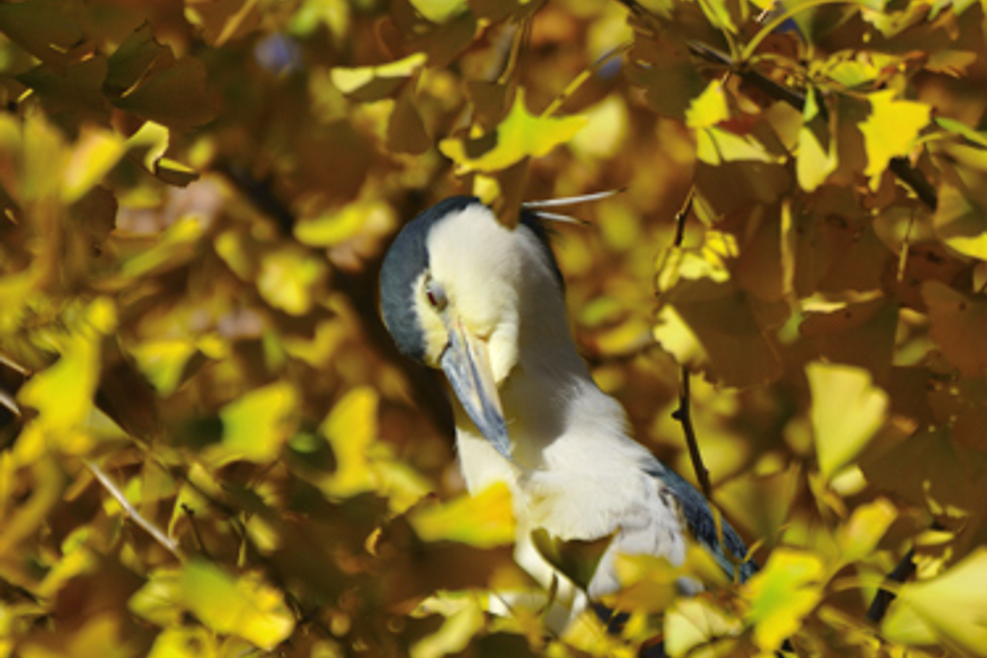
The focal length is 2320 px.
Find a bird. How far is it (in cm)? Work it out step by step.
Location: (538, 406)
Opposite edges: (417, 217), (685, 590)
Span in the image = √((685 − 417)² + (590 − 217)²) = 459 px
Real span ≈ 24.0 cm
Depth = focal length × real span / span in the image = 2320 × 24.0 / 459 = 121.3 cm
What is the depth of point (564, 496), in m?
1.12
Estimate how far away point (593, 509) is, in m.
1.10
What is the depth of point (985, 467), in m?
0.72
